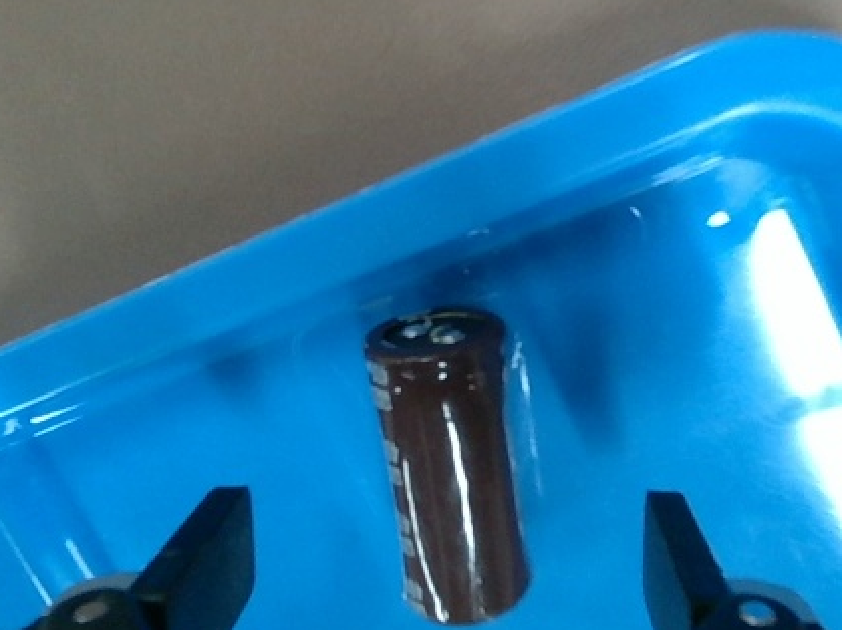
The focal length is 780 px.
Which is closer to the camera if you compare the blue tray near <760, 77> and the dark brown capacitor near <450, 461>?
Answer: The blue tray
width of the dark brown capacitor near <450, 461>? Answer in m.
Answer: 0.024m
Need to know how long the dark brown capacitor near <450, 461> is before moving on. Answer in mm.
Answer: 65mm
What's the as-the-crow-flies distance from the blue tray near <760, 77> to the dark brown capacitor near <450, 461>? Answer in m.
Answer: 0.089m
